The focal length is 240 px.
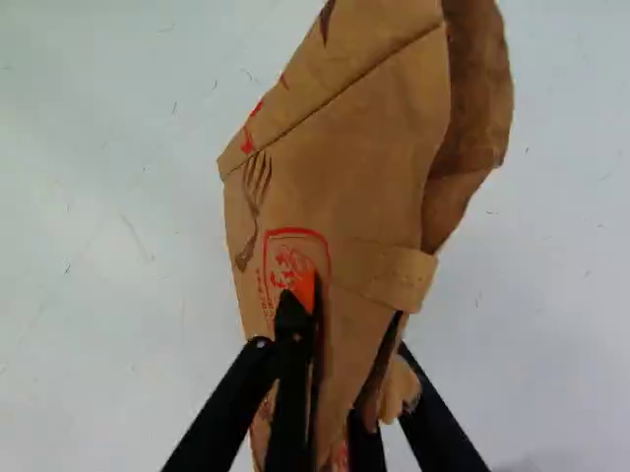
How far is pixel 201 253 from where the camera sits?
14.49 inches

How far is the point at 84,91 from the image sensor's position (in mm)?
344

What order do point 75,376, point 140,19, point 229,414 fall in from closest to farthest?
point 229,414 < point 140,19 < point 75,376

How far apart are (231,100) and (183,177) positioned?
13.7 centimetres

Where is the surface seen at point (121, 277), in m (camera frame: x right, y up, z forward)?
(-0.321, -0.051, 0.369)

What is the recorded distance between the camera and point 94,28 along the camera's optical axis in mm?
336

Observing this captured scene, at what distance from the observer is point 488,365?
0.398 metres

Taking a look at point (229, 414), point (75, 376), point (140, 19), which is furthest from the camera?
point (75, 376)

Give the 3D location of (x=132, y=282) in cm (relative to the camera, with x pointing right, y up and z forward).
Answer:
(-30.4, -5.9, 37.0)

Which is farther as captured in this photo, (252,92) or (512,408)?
(512,408)

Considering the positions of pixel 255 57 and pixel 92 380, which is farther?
pixel 92 380

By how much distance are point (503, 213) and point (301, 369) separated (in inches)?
16.23

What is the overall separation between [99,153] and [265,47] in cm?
29.9

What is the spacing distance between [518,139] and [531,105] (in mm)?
56

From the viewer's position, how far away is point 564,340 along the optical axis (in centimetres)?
39.7

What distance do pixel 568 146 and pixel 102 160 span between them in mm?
733

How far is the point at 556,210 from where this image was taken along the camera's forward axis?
1.227ft

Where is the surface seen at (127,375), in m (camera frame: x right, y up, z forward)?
(-0.327, -0.216, 0.384)

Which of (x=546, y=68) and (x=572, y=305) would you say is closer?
(x=546, y=68)

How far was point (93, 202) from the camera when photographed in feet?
1.176

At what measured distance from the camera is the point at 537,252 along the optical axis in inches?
14.96

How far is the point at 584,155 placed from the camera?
36.6 cm

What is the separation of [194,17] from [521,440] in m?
0.897
